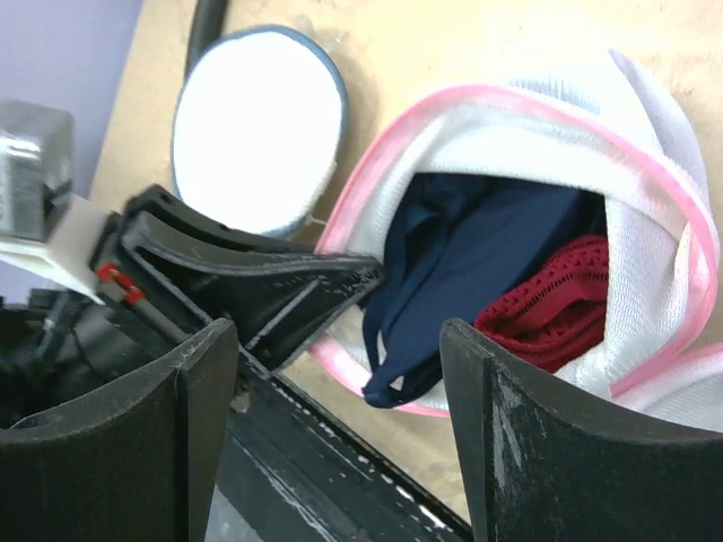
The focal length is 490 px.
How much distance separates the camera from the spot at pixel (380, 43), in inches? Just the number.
13.8
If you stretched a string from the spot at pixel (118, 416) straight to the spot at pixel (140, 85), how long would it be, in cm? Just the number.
56.9
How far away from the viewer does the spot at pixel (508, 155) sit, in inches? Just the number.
7.9
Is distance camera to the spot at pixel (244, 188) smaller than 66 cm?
yes
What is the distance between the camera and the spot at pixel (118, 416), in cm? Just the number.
7.5
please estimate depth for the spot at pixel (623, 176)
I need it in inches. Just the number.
6.8
